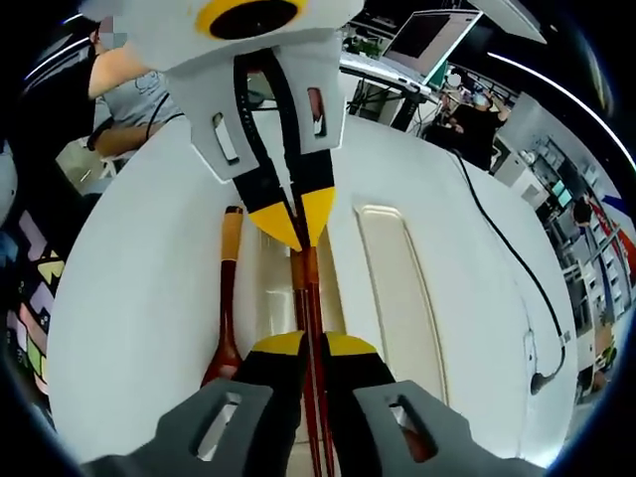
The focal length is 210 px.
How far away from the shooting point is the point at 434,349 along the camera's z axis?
13.6 cm

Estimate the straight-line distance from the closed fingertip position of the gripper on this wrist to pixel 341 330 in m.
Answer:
0.012

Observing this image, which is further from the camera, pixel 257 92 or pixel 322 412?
pixel 257 92

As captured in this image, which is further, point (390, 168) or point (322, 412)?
point (390, 168)

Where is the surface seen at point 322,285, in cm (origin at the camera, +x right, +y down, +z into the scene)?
(0.5, 3.5, 15.2)

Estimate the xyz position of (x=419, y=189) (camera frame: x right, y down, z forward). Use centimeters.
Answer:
(14.7, -6.8, 26.3)

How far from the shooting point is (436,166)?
0.330 meters

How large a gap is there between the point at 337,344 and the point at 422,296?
0.114 meters

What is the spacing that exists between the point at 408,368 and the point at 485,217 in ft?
0.987

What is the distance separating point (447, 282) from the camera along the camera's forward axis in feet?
0.591

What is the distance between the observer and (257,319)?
129 millimetres

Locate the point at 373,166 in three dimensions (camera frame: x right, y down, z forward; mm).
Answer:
(79, -97, 265)

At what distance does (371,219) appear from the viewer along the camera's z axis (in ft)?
0.668

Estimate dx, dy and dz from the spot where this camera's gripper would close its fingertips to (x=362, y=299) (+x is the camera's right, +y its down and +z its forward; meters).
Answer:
(0.025, -0.008, 0.026)

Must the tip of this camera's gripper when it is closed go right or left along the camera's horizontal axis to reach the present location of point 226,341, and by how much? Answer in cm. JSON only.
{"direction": "left", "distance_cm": 6.6}

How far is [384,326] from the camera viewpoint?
0.143 metres

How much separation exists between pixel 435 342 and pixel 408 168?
25.1 centimetres

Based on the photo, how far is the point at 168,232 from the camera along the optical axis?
0.488ft

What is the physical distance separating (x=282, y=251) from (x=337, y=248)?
46 millimetres

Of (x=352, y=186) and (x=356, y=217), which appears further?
(x=352, y=186)

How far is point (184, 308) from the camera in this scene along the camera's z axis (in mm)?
119

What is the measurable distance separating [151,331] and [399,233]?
9.25 inches

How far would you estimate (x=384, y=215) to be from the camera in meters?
0.211

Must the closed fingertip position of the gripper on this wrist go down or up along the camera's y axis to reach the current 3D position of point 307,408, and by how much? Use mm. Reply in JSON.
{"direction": "down", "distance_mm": 55}

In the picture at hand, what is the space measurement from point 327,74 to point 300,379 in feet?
0.433

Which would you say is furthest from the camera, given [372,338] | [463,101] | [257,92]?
[463,101]

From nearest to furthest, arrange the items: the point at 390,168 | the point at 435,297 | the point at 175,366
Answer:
1. the point at 175,366
2. the point at 435,297
3. the point at 390,168
